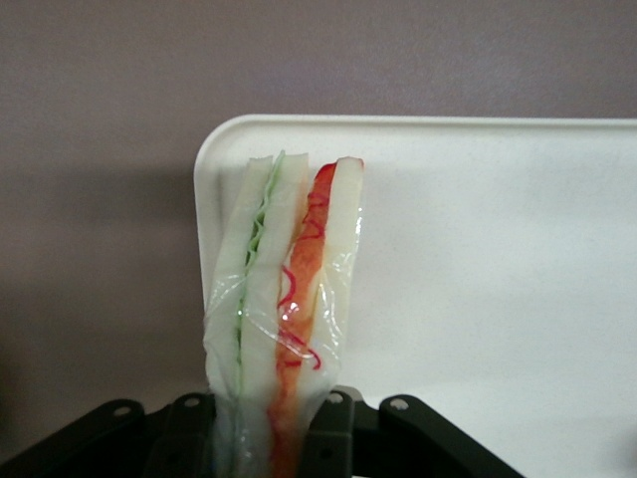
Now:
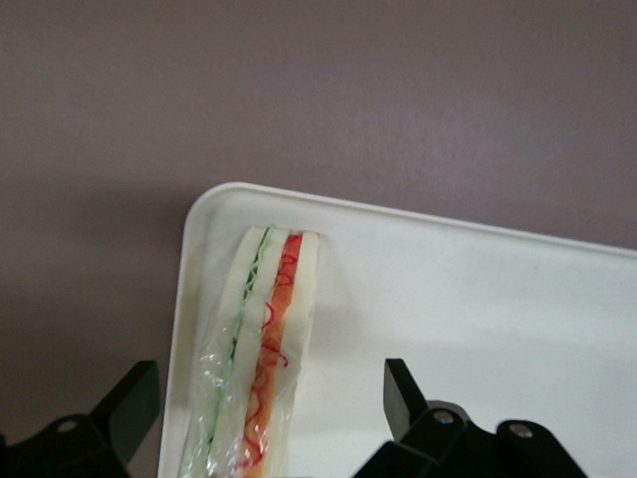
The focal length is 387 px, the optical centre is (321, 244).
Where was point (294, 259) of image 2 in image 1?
[324, 199]
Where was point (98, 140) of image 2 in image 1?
[74, 94]
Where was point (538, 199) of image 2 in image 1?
[614, 76]
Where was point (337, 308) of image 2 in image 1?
[383, 246]
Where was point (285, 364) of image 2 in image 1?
moved
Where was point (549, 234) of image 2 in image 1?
[630, 118]
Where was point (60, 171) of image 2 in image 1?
[40, 138]
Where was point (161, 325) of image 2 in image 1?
[190, 294]
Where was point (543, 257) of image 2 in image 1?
[624, 148]
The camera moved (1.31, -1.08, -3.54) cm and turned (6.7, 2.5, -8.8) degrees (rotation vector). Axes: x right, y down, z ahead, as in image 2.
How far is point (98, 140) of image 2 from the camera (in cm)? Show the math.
Match in image 1: (74, 94)
Lens distortion: small
Corrected for the turn = (74, 94) rotated by (-6.7, -2.5, 8.8) degrees = (83, 104)
Parallax in y = 104 − 140 = -36 px
Pixels from centre = 104 − 244 = -140 px
Depth = (focal length × move down − pixels from centre × move ahead) ÷ parallax = (387 × (-1.08) − (-140) × (-3.54)) ÷ (-36) = (-417.96 − 495.6) ÷ (-36) = -913.56 ÷ (-36) = 25.4 cm
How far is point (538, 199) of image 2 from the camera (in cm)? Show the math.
Match in image 1: (614, 76)
Lens distortion: small
Corrected for the turn = (614, 76) rotated by (-6.7, -2.5, 8.8) degrees = (596, 173)
Parallax in x = 596 − 538 = 58 px
Pixels from centre = 596 − 321 = 275 px
Depth = (focal length × move right − pixels from centre × move ahead) ÷ parallax = (387 × 1.31 − 275 × (-3.54)) ÷ 58 = (506.97 − (-973.5)) ÷ 58 = 1480.47 ÷ 58 = 25.5 cm
